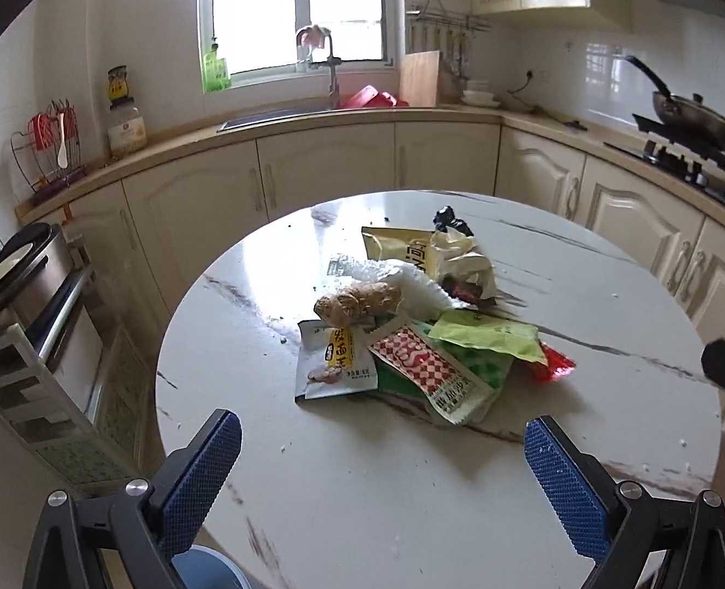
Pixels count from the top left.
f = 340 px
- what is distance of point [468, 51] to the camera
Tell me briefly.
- About 62.1 inches.
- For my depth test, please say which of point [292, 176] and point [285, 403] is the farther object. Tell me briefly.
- It would be point [292, 176].
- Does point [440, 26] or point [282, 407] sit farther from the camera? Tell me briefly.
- It would be point [440, 26].
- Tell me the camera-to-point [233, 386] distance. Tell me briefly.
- That's 14.5 inches.
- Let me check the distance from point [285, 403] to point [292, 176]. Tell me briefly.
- That's roughly 45.5 inches.
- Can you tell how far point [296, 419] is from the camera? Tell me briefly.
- Roughly 13.1 inches.
